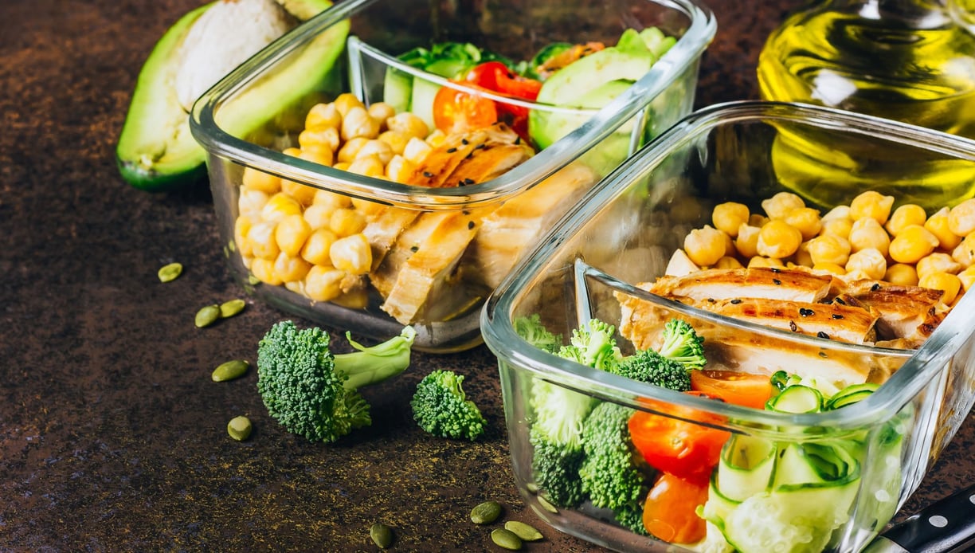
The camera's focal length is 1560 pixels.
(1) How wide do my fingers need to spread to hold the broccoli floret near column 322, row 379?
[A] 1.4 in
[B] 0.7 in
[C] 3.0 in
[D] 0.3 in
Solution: [A] 1.4 in
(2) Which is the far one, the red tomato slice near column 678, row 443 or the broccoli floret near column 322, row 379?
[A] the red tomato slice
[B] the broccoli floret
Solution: [B] the broccoli floret
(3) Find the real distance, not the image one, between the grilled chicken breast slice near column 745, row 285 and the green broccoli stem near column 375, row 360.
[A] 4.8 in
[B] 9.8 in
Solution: [A] 4.8 in
